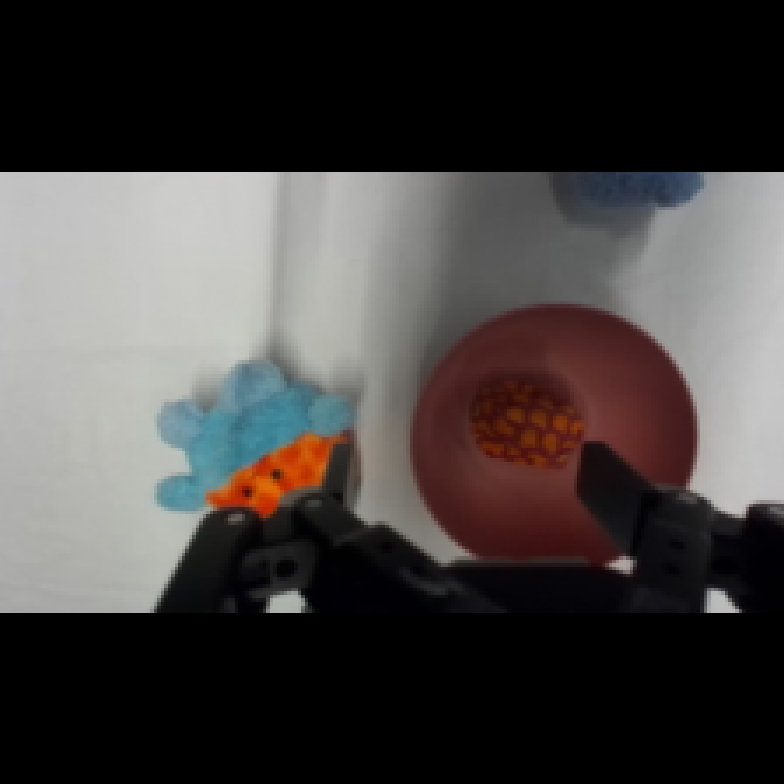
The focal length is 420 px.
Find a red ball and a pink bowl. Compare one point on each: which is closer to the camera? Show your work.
Red ball: at (523, 421), depth ≈ 30.7 cm
Pink bowl: at (656, 376), depth ≈ 26.9 cm
Comparison: 26.9 < 30.7
Answer: pink bowl
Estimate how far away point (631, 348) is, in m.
0.266
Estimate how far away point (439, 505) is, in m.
0.294
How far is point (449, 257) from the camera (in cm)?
31.4
